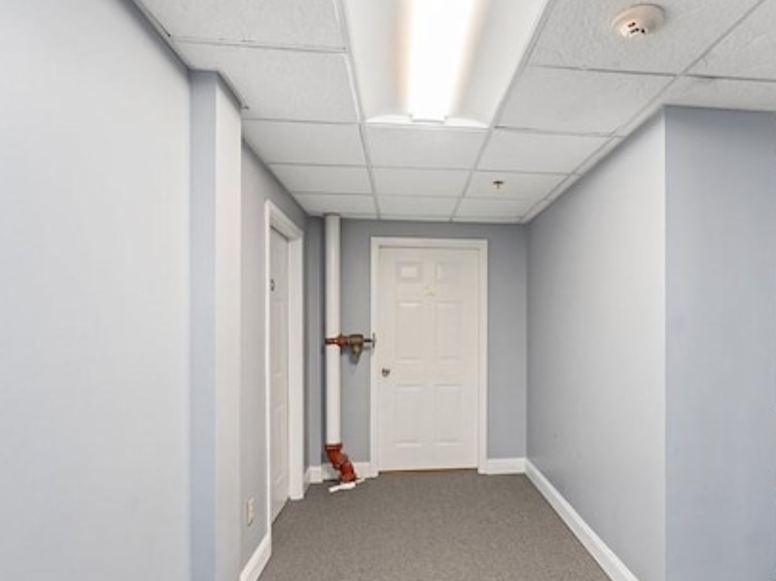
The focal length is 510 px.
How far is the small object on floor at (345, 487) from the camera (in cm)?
414.8
